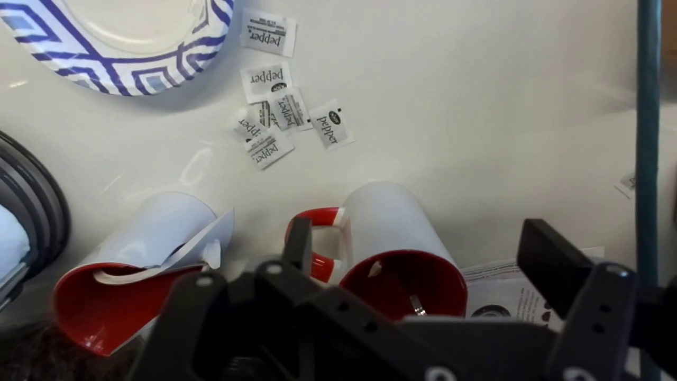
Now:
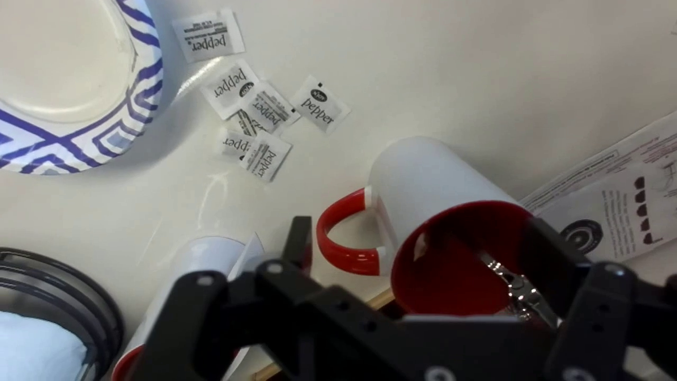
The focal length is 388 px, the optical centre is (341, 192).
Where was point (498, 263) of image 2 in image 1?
[423, 311]
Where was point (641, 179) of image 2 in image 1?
hidden
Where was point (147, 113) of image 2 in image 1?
[192, 72]
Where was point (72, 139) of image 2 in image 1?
[113, 64]
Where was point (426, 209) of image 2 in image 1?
[386, 243]
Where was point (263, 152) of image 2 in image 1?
[268, 143]
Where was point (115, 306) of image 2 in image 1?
[68, 219]
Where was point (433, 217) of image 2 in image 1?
[391, 252]
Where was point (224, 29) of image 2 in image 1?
[283, 33]
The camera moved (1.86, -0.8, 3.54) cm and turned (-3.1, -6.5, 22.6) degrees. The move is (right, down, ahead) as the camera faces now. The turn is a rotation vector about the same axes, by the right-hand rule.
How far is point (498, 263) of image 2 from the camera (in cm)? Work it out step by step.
Match in image 1: (423, 311)
Lens distortion: small
Corrected for the turn = (423, 311) rotated by (3.1, 6.5, -22.6) degrees = (505, 243)
Disparity in y = 243 - 263 = -20 px
Pixels from centre = 243 - 192 = 51 px
Depth = (focal length * move down - pixels from centre * move ahead) / disparity = (388 * (-0.8) - 51 * 3.54) / (-20) = (-310.4 - 180.54) / (-20) = -490.94 / (-20) = 24.5 cm
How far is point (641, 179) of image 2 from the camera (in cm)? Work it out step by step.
Match in image 1: hidden, so can't triangulate
Depth: about 33.5 cm
